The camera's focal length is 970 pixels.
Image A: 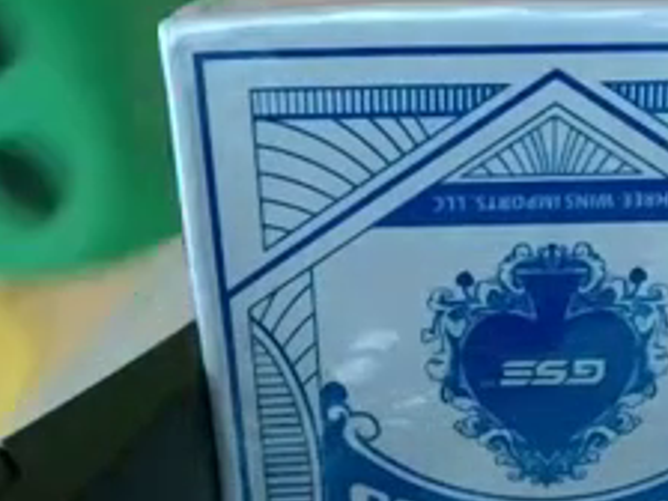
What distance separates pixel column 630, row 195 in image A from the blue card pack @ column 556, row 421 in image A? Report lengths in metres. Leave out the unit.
0.023
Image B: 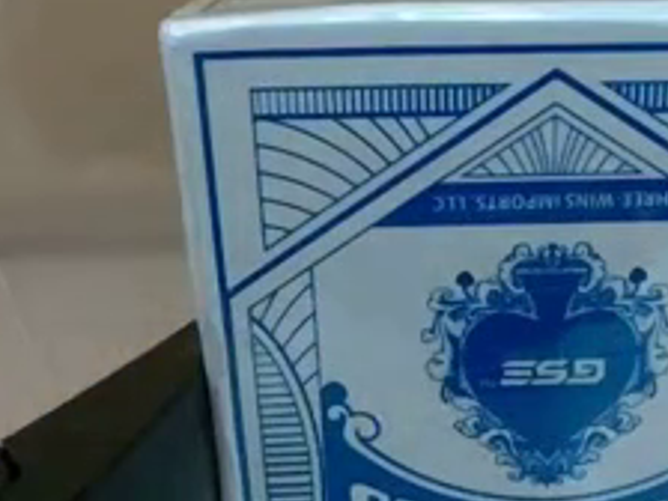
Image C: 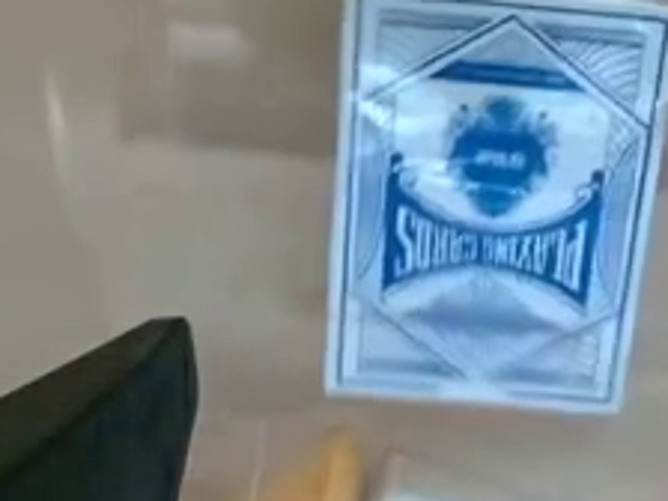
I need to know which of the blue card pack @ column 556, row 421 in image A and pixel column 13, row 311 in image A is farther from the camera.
pixel column 13, row 311 in image A
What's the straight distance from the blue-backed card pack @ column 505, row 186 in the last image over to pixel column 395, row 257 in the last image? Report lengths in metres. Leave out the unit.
0.028
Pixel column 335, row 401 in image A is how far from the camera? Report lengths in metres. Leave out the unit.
0.092
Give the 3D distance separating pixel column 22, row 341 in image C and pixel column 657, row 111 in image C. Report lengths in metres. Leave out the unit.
0.161
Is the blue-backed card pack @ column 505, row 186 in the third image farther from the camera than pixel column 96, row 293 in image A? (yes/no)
no
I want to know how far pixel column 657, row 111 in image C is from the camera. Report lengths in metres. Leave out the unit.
0.187
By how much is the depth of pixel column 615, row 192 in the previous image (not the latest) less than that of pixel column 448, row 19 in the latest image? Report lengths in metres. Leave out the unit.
0.106
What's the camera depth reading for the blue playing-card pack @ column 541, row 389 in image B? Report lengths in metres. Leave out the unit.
0.089
